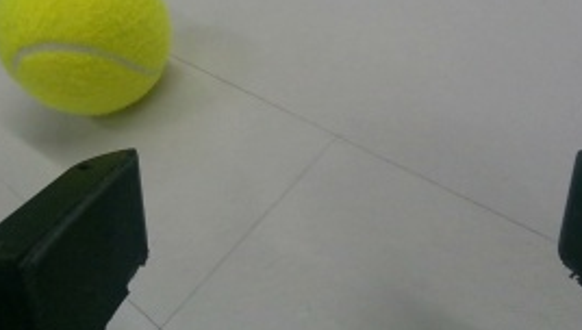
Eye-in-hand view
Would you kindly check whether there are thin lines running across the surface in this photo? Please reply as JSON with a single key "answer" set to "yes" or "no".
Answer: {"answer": "yes"}
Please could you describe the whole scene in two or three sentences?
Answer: A fuzzy yellow tennis ball with a pale curved seam sits at the top left, partly cut off by the edge of the photo. It rests on a light grey surface crossed by thin straight lines, with a soft shadow around it. Dark gripper fingers come into view at the lower left and on the right.
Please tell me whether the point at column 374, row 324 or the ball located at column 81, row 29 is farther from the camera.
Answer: the ball located at column 81, row 29
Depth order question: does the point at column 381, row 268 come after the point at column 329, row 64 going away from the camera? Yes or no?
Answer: no
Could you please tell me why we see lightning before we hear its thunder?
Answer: Light travels much faster than sound, so the flash reaches us first.
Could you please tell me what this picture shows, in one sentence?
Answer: The picture shows a bright yellow tennis ball on a pale surface, with two dark gripper fingers reaching in from the edges.
